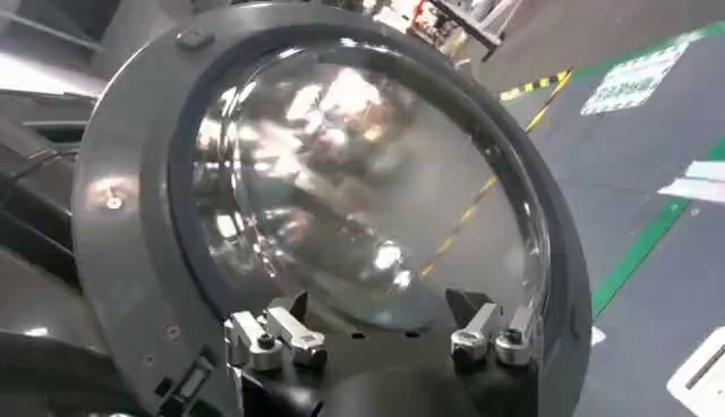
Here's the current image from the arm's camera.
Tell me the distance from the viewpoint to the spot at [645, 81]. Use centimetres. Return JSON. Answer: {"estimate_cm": 117.6}
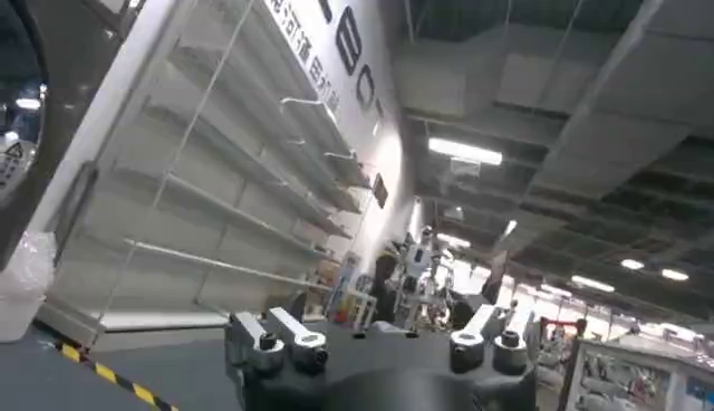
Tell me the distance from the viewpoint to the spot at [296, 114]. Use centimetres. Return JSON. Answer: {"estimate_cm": 288.3}
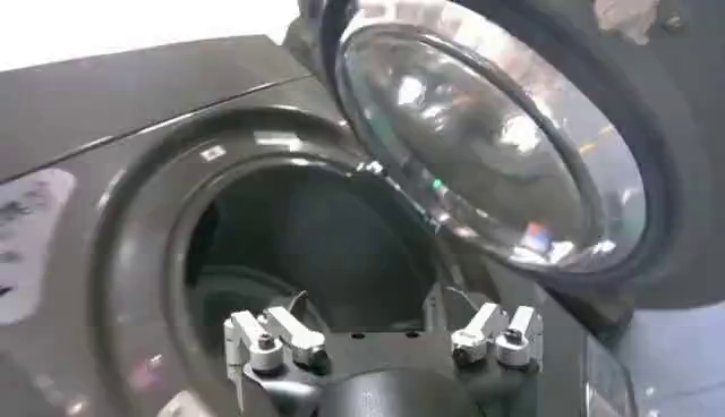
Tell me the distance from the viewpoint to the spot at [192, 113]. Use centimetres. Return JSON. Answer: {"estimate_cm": 52.2}
